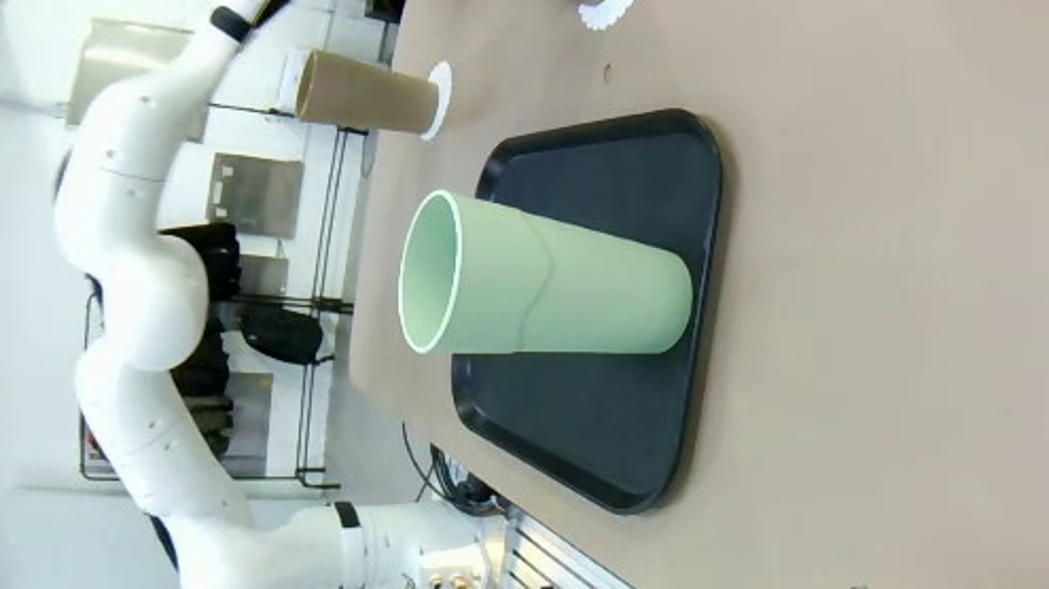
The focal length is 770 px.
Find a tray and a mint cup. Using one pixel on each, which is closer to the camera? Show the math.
Tray: pixel (594, 420), depth ≈ 54.8 cm
Mint cup: pixel (499, 278), depth ≈ 37.7 cm
Comparison: 37.7 < 54.8
Closer: mint cup
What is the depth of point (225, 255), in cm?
359.9
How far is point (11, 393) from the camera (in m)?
3.291
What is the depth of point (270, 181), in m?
3.824
